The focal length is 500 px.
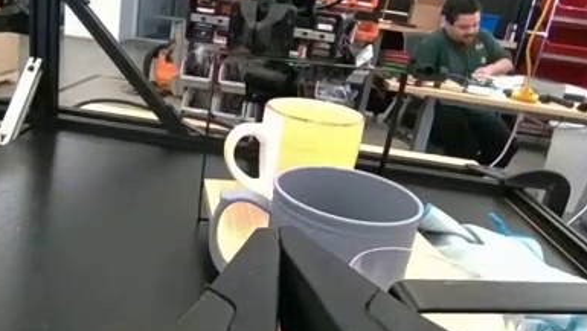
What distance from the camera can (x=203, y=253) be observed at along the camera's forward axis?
1.523 feet

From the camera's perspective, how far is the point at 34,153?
620 millimetres

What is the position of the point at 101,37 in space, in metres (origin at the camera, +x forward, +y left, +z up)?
(0.702, 0.285, 0.190)

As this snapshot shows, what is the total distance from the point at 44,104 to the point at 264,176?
47.8cm

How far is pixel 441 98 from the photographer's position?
2.276 metres

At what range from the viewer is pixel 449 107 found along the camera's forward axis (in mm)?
2864

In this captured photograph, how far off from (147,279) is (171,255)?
0.047m

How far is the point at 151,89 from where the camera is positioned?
729mm

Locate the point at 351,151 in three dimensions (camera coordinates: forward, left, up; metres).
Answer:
(0.428, -0.047, 0.012)

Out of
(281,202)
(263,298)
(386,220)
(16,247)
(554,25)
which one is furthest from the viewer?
(554,25)

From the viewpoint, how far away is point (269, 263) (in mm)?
85

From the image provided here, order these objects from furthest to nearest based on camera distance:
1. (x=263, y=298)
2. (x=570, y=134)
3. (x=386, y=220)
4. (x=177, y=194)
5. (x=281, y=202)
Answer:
1. (x=570, y=134)
2. (x=177, y=194)
3. (x=386, y=220)
4. (x=281, y=202)
5. (x=263, y=298)

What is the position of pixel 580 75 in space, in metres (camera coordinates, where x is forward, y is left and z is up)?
(3.629, -1.925, 0.613)

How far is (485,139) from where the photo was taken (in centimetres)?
289.4

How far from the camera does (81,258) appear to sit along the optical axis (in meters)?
0.418

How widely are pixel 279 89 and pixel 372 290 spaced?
645 mm

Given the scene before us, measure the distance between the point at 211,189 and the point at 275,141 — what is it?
0.115 meters

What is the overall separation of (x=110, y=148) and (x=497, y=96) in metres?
2.042

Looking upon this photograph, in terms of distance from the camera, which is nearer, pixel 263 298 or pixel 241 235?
pixel 263 298

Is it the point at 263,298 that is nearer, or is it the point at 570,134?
the point at 263,298

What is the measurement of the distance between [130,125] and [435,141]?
245.5 cm

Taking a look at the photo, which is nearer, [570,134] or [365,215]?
[365,215]

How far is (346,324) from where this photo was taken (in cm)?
6.5
